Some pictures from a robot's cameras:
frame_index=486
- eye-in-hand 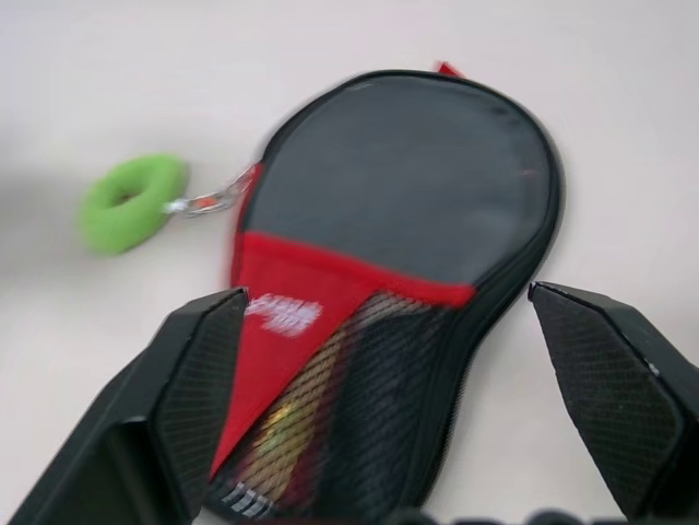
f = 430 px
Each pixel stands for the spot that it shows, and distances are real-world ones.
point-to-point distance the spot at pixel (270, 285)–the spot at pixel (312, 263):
25 millimetres.
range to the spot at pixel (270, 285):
221 millimetres.
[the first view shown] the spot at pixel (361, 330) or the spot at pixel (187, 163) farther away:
The spot at pixel (187, 163).
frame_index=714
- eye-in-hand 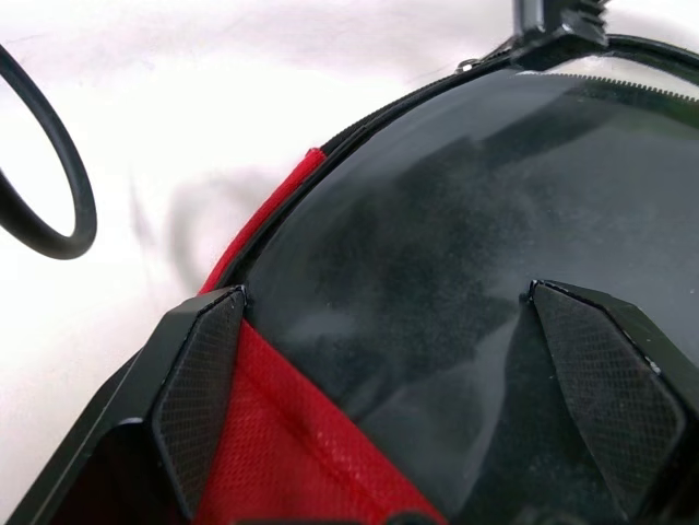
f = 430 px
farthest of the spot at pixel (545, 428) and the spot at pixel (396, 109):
The spot at pixel (396, 109).
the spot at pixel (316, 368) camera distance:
94 millimetres.
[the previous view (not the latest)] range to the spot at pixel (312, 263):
227 millimetres.
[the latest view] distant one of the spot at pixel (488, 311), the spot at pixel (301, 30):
The spot at pixel (301, 30).
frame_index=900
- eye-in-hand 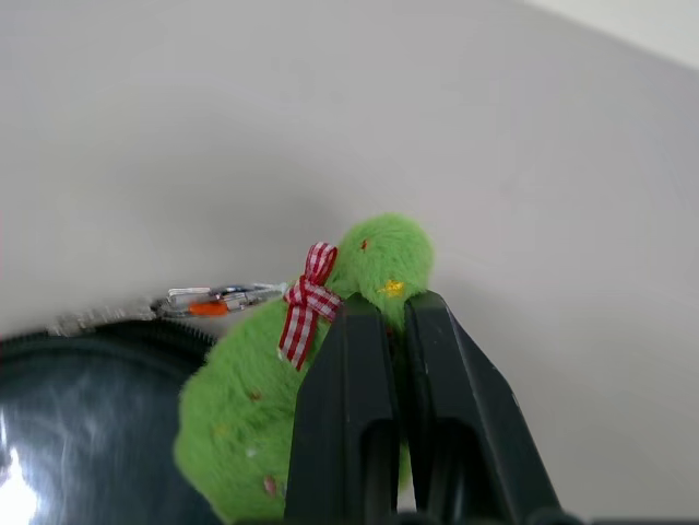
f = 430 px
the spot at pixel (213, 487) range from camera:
92 millimetres.
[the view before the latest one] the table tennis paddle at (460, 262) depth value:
106 millimetres.
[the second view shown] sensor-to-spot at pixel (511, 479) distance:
83 millimetres.
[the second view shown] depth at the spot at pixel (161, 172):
143 millimetres.
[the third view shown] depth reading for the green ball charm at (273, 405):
93 millimetres.
